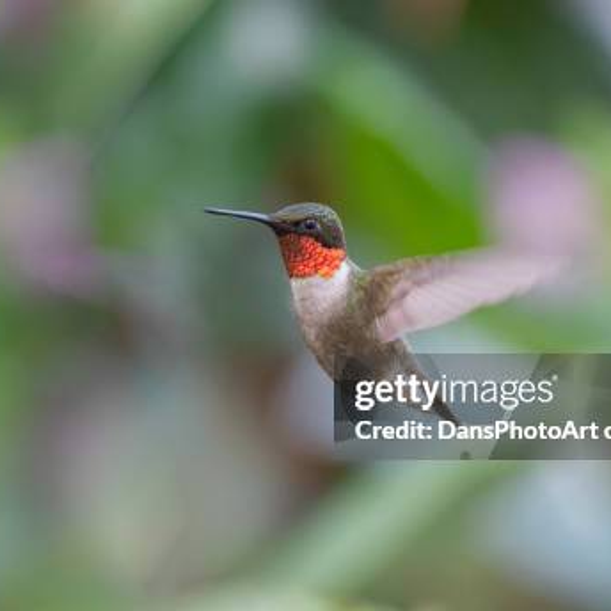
Input: What distance separates the hummingbird located at column 380, row 292 from the camera?
Output: 51.5 cm
Input: What distance separates pixel column 453, row 80 from the camera?
Output: 75.7 cm
Input: What distance separates pixel column 556, row 34 from the camera?
Output: 76.5 cm
Input: What distance separates pixel column 572, row 15 from the camera?
Output: 76.3 cm
Input: What distance separates pixel column 112, row 167 from the camera?
Output: 74.0 cm
Input: Q: distance between pixel column 453, row 80 and pixel column 572, row 15?
Output: 4.9 cm
